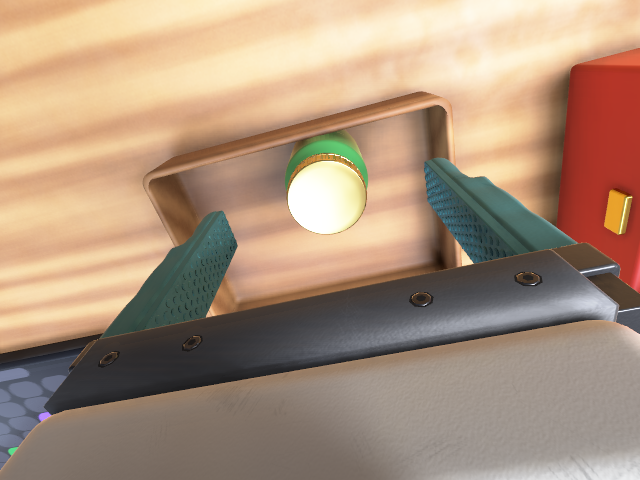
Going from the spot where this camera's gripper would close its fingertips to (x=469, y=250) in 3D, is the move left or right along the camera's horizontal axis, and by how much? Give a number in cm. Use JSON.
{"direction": "right", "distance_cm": 5.5}

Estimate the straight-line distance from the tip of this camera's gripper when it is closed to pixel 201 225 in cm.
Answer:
6.6

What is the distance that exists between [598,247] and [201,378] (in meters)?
0.305

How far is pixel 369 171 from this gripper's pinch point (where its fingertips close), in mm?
109

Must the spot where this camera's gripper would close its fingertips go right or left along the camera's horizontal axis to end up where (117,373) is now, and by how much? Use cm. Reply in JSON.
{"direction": "left", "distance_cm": 4.6}

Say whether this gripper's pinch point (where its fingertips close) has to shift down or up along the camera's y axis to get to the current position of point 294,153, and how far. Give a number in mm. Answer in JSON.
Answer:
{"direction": "up", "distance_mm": 38}

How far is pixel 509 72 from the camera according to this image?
0.248m

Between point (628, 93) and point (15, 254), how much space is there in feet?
1.678

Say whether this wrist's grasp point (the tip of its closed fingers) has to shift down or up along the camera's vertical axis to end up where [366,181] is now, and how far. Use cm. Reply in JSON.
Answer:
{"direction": "up", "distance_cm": 2.0}

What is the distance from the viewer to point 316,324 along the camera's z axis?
0.069m

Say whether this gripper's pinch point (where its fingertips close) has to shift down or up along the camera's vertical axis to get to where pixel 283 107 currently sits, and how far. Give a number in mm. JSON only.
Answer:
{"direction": "up", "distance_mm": 85}

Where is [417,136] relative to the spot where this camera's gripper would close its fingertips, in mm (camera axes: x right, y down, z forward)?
(75, -64, 81)

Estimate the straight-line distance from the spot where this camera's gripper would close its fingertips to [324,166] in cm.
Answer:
2.2

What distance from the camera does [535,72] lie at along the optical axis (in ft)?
0.812

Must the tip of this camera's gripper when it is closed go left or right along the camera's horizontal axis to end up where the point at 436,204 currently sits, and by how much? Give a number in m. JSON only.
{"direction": "right", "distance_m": 0.054}

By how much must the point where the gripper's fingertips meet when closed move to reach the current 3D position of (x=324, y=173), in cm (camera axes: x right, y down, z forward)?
(0.0, -1.9, 0.3)

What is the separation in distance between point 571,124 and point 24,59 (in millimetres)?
414

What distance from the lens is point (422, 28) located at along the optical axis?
0.771 feet

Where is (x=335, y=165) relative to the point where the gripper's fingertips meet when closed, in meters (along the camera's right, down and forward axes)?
(0.006, -0.023, 0.001)

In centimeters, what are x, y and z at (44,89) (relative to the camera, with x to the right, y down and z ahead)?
(-21.2, -11.6, 25.6)
